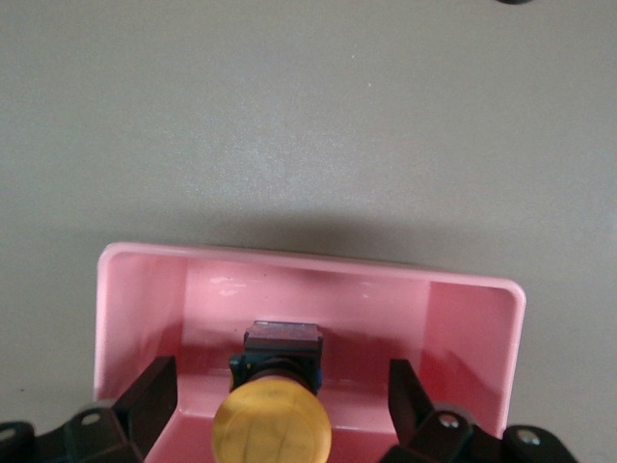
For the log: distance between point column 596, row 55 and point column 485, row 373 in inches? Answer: 6.7 in
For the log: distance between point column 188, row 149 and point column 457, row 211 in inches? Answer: 5.6 in
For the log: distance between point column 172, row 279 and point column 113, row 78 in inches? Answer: 4.1 in
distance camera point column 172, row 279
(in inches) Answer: 6.8 in
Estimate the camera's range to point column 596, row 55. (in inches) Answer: 7.4 in
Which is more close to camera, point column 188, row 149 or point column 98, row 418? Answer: Point column 98, row 418
